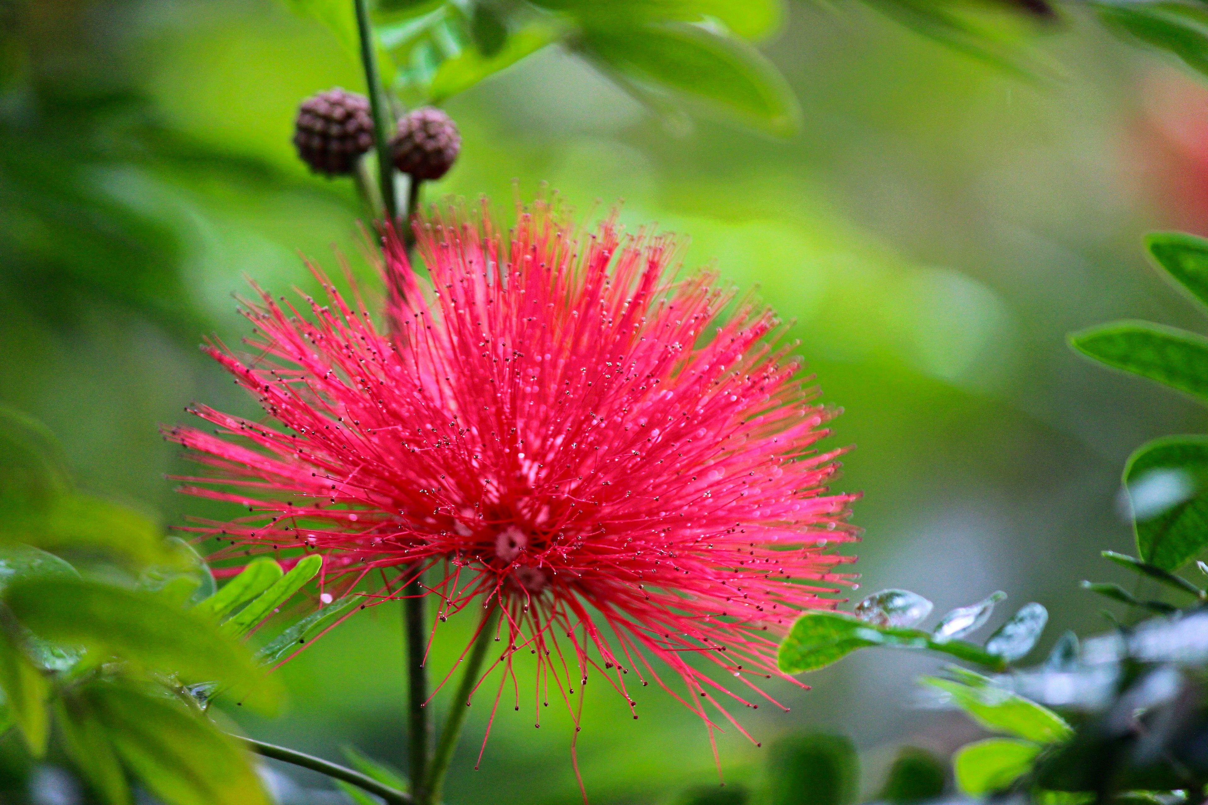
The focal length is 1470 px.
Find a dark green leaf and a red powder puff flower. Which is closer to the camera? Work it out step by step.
Dark green leaf: pixel (702, 69), depth ≈ 17.6 cm
Red powder puff flower: pixel (543, 453), depth ≈ 15.3 cm
Comparison: 15.3 < 17.6
Closer: red powder puff flower
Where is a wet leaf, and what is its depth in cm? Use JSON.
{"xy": [893, 608], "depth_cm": 13.4}
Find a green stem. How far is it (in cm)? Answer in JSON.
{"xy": [417, 682], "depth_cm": 15.2}
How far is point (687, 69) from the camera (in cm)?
17.7
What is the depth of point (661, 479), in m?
0.15
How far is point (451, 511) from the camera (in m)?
0.15
